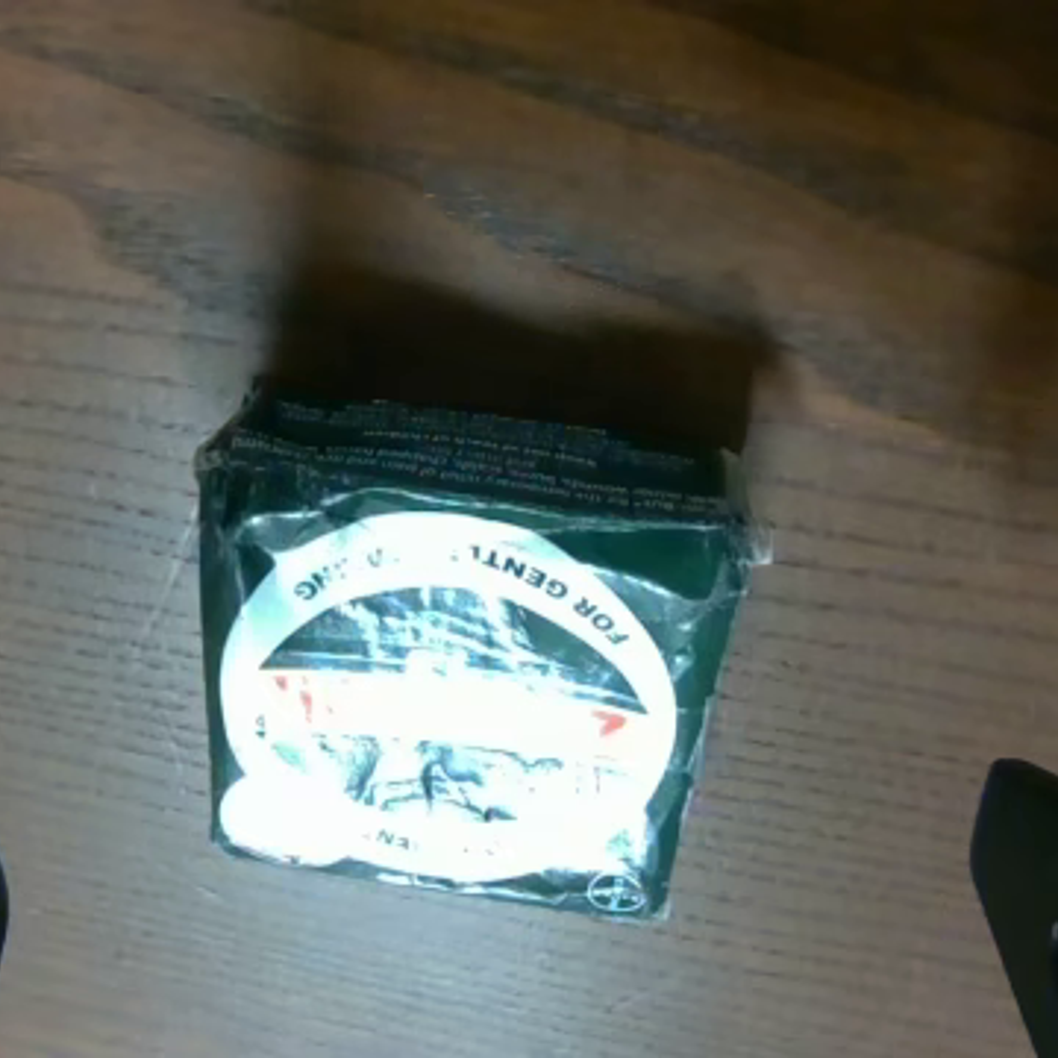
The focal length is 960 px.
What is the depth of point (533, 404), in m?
0.124
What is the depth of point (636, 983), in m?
0.167
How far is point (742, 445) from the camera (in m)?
0.123
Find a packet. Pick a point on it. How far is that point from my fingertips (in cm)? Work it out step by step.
Where the fingertips would meet: at (459, 875), depth ~ 9.5 cm
Packet: at (480, 568), depth ~ 10.7 cm
Forward = object depth - fingertip depth = 10.7 - 9.5 = 1.2 cm
Right of the fingertips ~ 0.2 cm
Down from the fingertips ~ -3.0 cm
Total distance = sqrt(forward**2 + right**2 + down**2) = sqrt(1.2**2 + 0.2**2 + (-3.0)**2) = 3.2 cm
